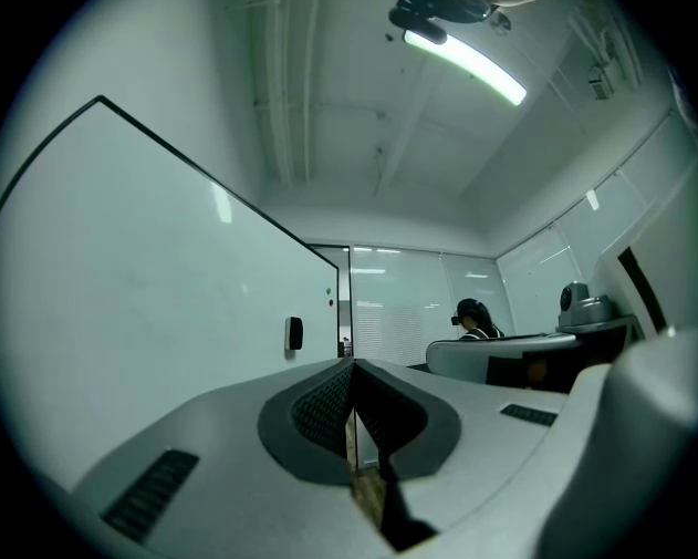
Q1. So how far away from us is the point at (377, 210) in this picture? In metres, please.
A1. approx. 2.20 meters

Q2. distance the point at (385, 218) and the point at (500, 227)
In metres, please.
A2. approx. 2.10 meters

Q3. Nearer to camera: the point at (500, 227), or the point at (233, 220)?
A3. the point at (233, 220)

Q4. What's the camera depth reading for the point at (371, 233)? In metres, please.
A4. approx. 2.06 meters

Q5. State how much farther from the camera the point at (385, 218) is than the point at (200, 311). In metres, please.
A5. approx. 1.87 meters

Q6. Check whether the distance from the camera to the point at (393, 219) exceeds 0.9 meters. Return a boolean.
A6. true

